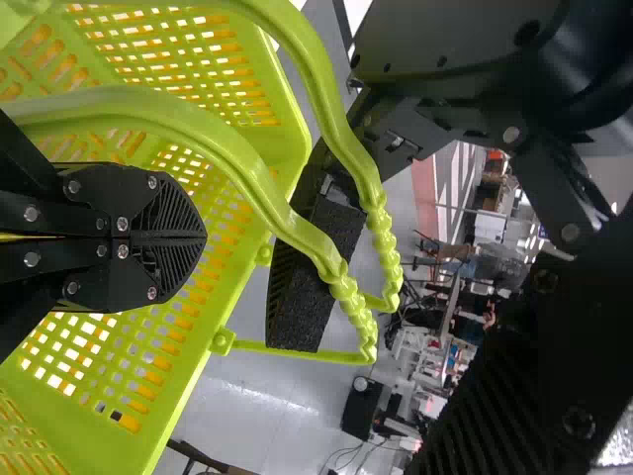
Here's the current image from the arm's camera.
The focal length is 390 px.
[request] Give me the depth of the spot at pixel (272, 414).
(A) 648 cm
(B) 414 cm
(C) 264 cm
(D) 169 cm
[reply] (C)
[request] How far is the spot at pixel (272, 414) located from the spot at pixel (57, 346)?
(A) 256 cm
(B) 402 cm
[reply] (A)
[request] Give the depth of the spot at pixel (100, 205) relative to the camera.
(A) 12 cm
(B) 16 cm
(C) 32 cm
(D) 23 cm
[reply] (B)
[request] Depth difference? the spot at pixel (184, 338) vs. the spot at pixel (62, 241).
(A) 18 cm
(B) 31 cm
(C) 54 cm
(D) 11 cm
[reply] (A)
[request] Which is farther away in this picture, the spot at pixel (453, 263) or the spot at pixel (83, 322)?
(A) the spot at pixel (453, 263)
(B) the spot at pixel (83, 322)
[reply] (A)
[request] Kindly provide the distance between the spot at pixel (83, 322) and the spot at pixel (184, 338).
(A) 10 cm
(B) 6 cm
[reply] (A)
